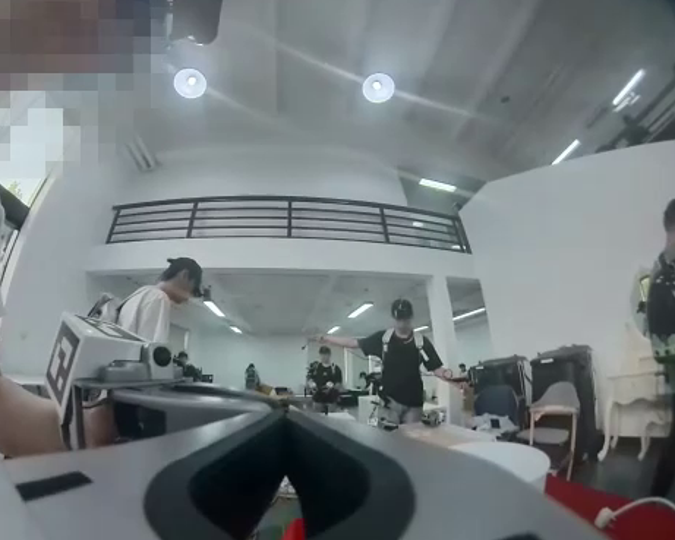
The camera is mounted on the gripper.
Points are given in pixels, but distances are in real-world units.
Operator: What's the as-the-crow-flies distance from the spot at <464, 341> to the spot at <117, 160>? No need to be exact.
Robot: around 752 centimeters
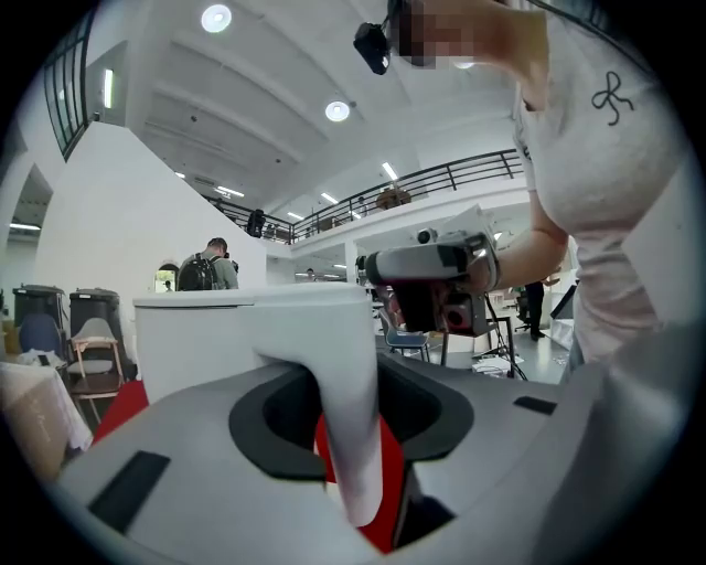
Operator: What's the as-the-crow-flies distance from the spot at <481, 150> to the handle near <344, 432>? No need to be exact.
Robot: around 489 centimeters
